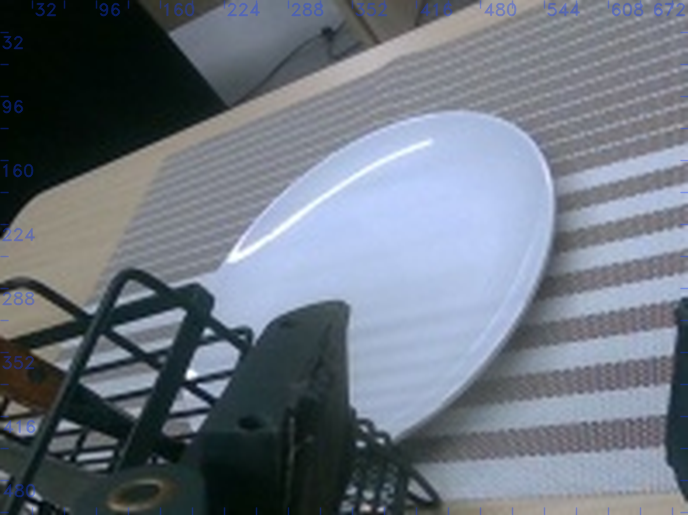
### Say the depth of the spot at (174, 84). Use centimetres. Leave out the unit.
161.1

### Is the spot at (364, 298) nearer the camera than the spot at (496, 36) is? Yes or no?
yes

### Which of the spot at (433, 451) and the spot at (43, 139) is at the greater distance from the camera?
spot at (43, 139)

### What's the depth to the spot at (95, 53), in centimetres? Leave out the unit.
155.0

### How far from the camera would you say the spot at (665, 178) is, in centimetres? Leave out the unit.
29.3

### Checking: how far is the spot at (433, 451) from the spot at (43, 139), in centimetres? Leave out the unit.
149.0

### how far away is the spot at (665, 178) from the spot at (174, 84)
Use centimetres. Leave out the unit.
143.4

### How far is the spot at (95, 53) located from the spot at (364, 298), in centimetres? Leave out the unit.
135.4

